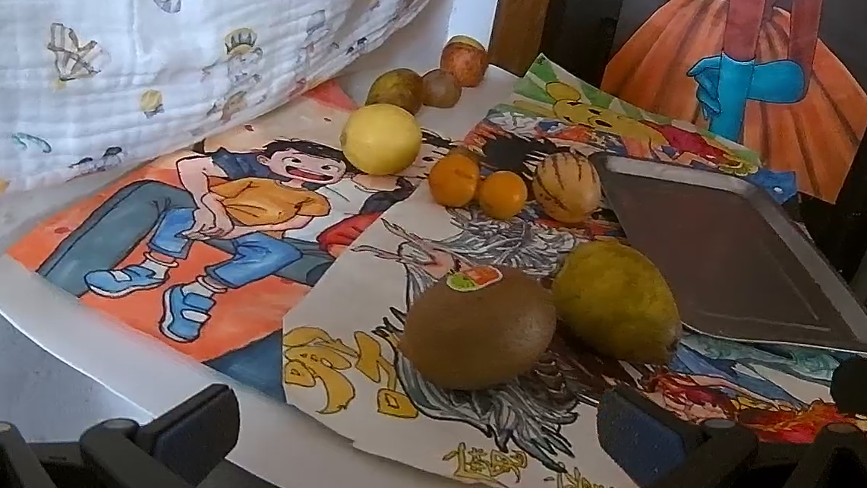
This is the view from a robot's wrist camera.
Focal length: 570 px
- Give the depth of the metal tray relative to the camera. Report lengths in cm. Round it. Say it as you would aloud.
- thirty-eight centimetres
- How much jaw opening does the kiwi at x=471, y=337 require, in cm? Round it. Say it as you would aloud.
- six centimetres
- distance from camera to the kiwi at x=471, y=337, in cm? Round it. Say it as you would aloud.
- twenty-one centimetres
